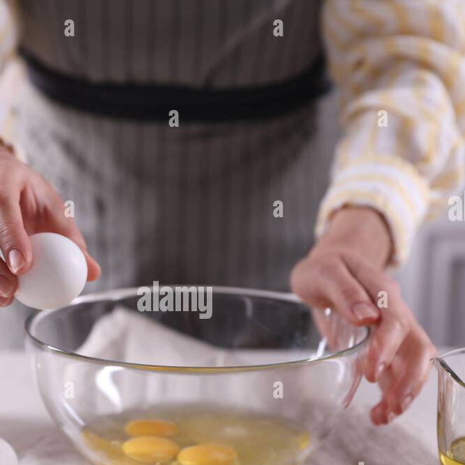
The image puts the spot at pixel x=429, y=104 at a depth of 118.7 cm.
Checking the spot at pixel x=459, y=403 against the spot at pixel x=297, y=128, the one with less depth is the spot at pixel x=459, y=403.
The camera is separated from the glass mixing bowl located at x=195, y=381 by 94.5 cm.
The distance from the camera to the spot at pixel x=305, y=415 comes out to 96.1 cm.
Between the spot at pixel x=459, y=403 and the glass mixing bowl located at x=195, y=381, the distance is 17.7 cm.
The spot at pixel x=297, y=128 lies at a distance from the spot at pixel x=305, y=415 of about 49.0 cm.
